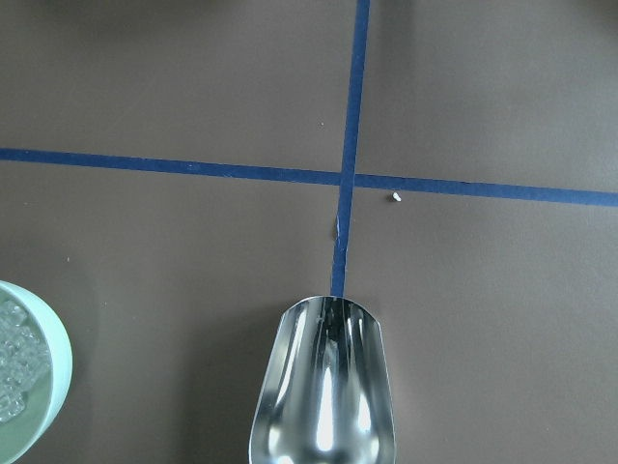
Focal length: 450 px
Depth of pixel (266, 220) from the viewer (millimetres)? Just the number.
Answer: 345
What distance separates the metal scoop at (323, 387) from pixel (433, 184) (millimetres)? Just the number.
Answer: 169
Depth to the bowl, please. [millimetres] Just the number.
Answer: 315
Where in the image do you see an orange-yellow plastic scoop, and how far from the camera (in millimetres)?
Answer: no orange-yellow plastic scoop visible
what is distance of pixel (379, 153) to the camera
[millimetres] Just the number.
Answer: 340
